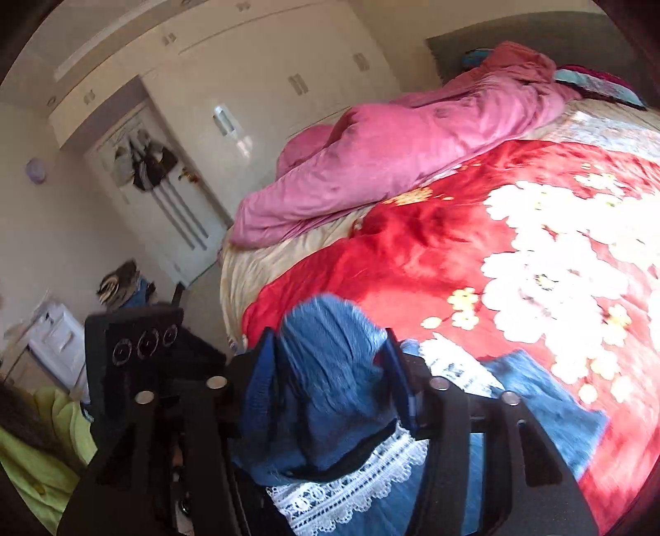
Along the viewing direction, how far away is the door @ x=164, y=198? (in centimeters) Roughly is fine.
roughly 223 cm

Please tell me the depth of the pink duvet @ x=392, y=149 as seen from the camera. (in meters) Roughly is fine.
roughly 0.46 m

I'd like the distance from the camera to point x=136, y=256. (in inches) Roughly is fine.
roughly 85 in

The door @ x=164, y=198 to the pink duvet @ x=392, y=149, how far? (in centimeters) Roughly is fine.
roughly 264 cm

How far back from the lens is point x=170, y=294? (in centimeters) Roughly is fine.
roughly 246 cm

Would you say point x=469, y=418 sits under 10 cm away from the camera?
yes

